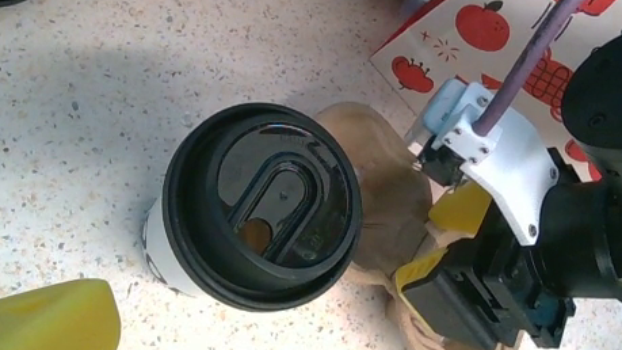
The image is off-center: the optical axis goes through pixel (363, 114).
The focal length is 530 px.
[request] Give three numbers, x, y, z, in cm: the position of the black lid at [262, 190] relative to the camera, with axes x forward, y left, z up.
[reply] (21.3, 4.1, -3.1)
